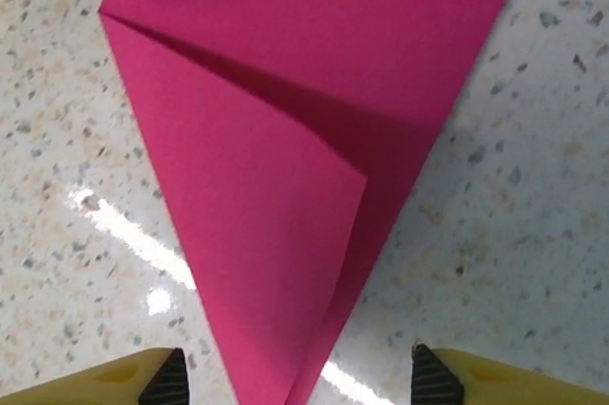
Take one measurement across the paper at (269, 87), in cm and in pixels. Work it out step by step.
Real span ≈ 9.4 cm
Edge pixels: (102, 5), (421, 162)
Span in pixels = √((421 − 102)² + (162 − 5)²) = 356 px
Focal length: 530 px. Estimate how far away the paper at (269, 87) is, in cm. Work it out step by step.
Depth = focal length × real span ÷ span in pixels = 530 × 9.4 ÷ 356 = 14.0 cm
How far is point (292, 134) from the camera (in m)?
0.131
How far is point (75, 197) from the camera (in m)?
0.149
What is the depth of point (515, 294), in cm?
12.5
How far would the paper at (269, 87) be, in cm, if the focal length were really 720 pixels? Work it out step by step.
Depth = focal length × real span ÷ span in pixels = 720 × 9.4 ÷ 356 = 19.0 cm
